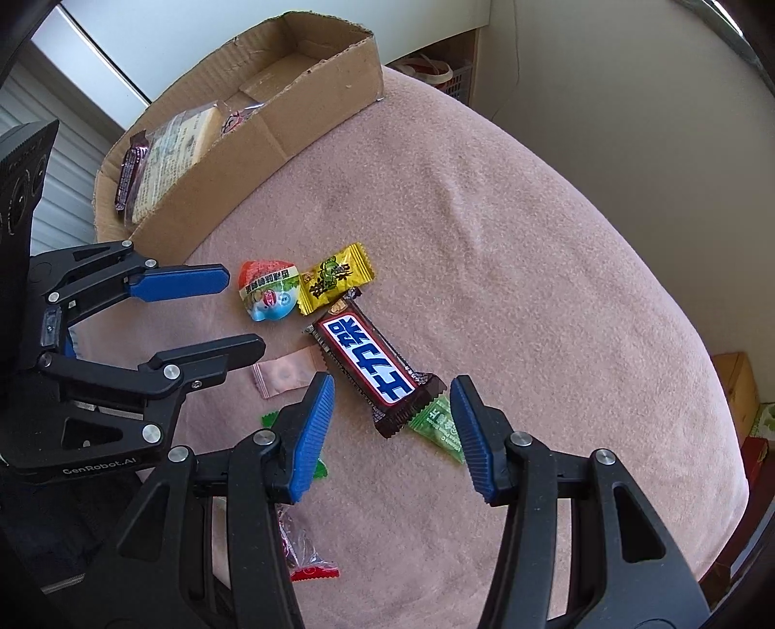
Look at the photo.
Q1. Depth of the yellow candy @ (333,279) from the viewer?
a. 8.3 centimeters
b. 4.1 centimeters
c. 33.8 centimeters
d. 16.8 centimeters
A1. d

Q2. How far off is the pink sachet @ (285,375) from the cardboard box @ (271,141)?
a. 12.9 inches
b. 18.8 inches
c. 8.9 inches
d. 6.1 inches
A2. d

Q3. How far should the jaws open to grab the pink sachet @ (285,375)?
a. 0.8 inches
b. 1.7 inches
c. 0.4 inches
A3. a

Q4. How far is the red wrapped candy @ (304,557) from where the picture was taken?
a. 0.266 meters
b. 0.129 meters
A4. b

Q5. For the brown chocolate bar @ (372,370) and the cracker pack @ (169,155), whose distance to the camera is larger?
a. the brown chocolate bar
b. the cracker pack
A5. b

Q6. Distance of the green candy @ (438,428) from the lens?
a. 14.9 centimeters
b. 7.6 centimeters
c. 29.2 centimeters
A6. a

